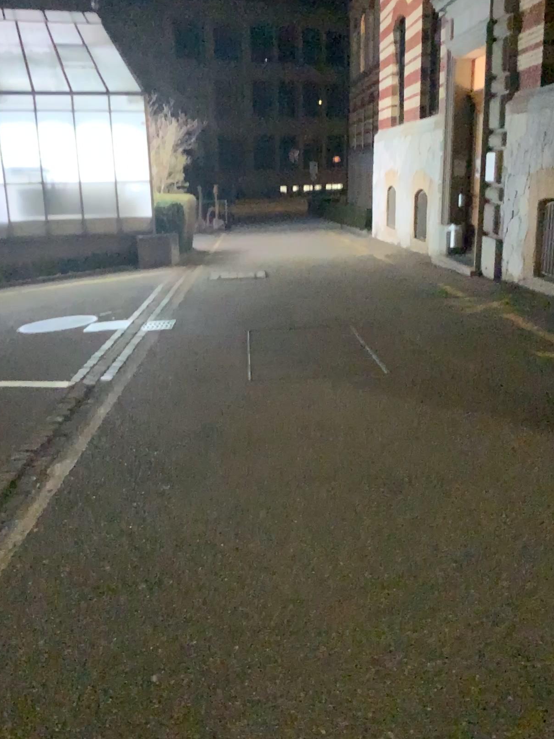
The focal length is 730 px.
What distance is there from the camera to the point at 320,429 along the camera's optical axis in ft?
15.1

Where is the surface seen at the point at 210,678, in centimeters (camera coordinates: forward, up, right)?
(235, -98, -21)

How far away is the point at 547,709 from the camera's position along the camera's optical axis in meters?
2.14

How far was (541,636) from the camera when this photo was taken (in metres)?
2.47

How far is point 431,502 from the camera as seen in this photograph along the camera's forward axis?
3.54m

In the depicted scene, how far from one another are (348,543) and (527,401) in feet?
7.32

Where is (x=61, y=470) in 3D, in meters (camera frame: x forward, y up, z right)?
(4.20, -0.58, -1.23)

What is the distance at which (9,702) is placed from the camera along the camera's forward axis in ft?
7.51

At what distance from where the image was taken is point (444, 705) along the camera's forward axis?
2.17 meters

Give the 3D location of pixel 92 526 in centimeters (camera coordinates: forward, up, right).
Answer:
(348, -74, -87)

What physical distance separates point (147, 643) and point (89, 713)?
0.36 meters

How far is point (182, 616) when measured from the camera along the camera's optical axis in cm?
270

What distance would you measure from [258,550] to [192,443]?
143 cm

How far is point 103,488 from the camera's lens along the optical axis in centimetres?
392

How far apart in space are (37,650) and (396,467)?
2.09 meters

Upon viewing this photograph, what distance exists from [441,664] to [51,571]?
1.63 meters

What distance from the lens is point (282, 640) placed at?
252 cm
